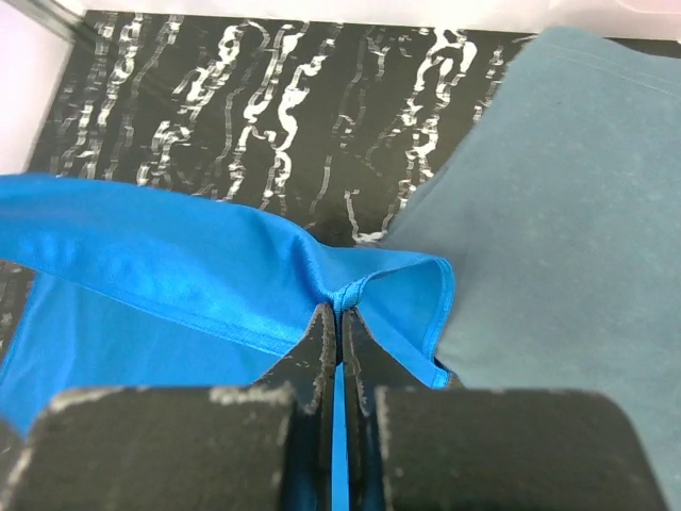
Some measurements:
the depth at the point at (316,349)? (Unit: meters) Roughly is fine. 0.10 meters.
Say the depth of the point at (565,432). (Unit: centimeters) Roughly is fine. 3 centimeters.
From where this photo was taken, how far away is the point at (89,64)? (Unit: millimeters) 528 millimeters.
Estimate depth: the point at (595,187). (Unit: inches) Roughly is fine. 10 inches.
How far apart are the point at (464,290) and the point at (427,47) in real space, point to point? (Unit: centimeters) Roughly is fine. 22 centimeters.
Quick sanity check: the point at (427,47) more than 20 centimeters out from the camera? Yes.
